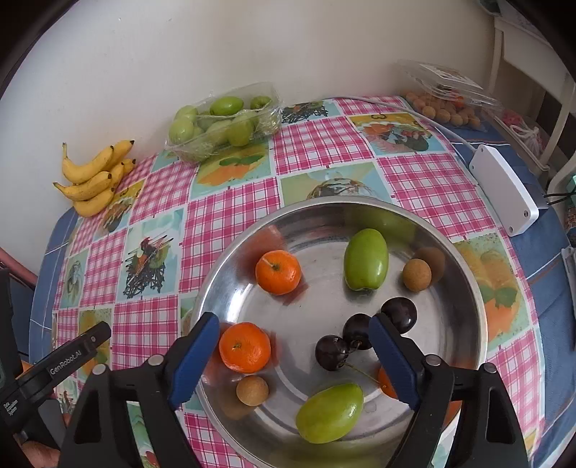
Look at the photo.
Input: Under 10 inches from the camera, the dark plums at <355, 340>?
A) Yes
B) No
Output: A
Input: Estimate how far from the lens the steel bowl at <464, 288> is.
A) 9.5 inches
B) 5.3 inches
Output: B
Input: Give the 3D distance separating the steel bowl at <464, 288> and the mandarin at <245, 347>.
A) 12.8 inches
B) 23.8 inches
C) 3.7 inches
D) 6.9 inches
Output: D
